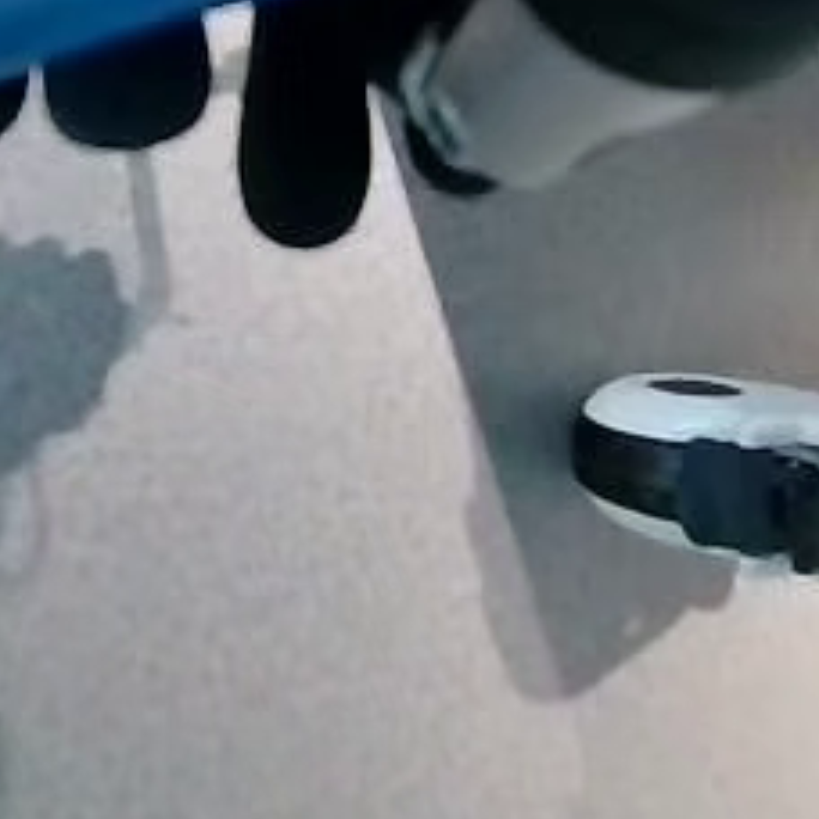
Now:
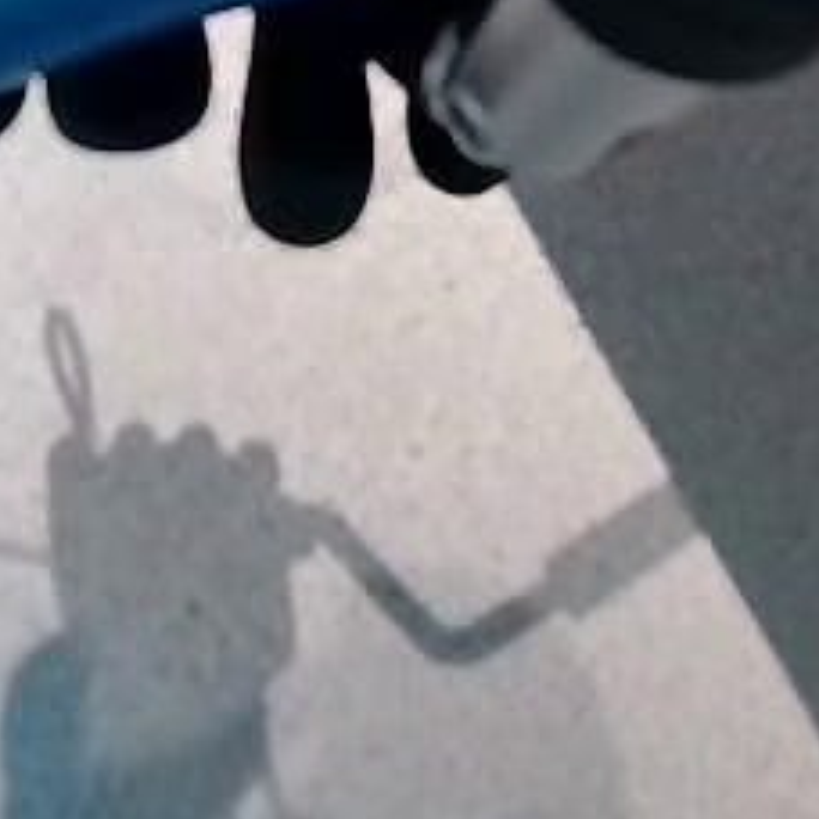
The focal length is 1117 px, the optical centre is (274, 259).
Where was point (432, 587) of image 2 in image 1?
hidden
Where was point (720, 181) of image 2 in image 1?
out of view
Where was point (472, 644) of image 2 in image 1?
hidden
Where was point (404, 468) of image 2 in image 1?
out of view
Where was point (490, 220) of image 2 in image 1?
out of view
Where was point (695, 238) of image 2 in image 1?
out of view
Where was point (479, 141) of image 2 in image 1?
on the gripper
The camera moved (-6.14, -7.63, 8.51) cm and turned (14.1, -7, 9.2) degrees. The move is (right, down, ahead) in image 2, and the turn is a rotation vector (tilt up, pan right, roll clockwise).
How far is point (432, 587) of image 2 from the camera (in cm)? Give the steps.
Match in image 1: hidden, so can't triangulate
Estimated depth: about 37.5 cm
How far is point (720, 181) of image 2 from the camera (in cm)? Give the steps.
Match in image 1: out of view, so can't triangulate
Estimated depth: about 46.1 cm
